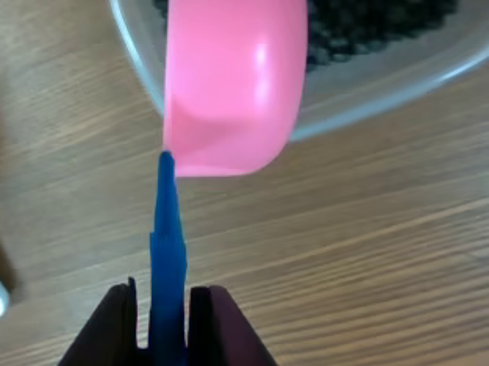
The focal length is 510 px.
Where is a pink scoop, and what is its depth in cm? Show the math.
Location: (236, 33)
Opposite edges: (168, 46), (305, 52)
Span in the image = √((305 - 168)² + (52 - 46)²) = 137 px
True span ≈ 4.0 cm
Depth = focal length × true span / span in the image = 510 × 4.0 / 137 = 14.9 cm
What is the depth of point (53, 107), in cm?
31.2
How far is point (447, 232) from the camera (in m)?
0.30
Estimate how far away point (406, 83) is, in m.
0.21
